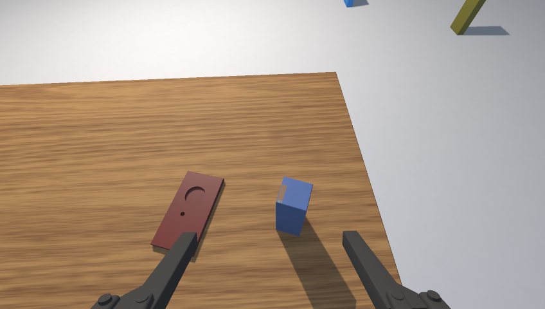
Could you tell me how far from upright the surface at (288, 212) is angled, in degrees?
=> 0
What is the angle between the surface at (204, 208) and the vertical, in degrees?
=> 90
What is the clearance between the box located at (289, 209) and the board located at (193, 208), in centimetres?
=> 11.0
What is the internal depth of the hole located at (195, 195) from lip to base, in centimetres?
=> 0.4
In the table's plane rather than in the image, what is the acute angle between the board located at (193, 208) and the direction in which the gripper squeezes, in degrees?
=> 76
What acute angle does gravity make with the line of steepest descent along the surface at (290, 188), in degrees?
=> 90
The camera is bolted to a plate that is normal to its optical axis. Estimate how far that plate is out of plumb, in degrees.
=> 56
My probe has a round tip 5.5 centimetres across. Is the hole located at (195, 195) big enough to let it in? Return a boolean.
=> false
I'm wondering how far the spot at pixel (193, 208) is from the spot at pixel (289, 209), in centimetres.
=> 18.2
